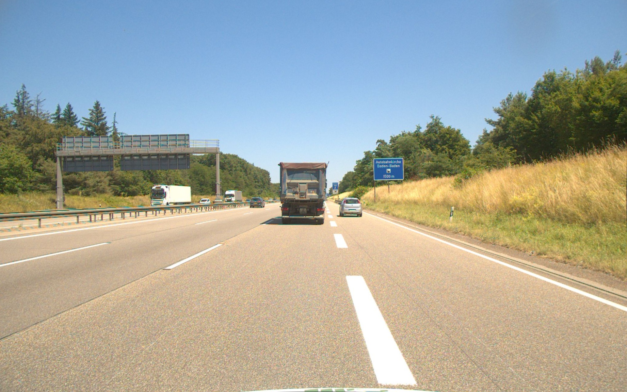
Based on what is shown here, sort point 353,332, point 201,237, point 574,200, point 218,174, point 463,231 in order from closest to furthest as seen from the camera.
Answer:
point 353,332
point 574,200
point 201,237
point 463,231
point 218,174

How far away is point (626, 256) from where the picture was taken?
11.1m

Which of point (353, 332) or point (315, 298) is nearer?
point (353, 332)

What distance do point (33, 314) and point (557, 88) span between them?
194 ft

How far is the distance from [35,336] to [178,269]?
5.33m

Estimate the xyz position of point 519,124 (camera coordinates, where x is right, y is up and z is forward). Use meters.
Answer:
(22.41, 7.26, 58.79)

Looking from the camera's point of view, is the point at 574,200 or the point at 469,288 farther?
the point at 574,200

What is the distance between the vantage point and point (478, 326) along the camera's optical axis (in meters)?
6.36

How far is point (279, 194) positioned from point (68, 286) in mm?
19324

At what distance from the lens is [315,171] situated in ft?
92.2

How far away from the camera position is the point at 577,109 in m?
44.0

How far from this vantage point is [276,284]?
30.6 feet

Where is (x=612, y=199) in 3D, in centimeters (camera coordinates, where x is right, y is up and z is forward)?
(811, -18, 1455)

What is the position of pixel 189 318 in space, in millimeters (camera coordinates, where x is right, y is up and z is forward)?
(-1634, -1508, 6664)

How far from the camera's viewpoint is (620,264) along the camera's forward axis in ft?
34.6

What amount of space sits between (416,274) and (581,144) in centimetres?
4214

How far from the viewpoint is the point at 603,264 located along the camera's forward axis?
1103 cm

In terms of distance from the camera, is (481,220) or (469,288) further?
(481,220)

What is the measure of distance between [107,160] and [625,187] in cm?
6787

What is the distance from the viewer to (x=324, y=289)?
29.2ft

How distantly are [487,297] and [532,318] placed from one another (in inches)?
54.7

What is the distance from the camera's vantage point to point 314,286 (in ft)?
29.9

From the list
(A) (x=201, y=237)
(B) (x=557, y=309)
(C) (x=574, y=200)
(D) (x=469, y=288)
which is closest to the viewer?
(B) (x=557, y=309)
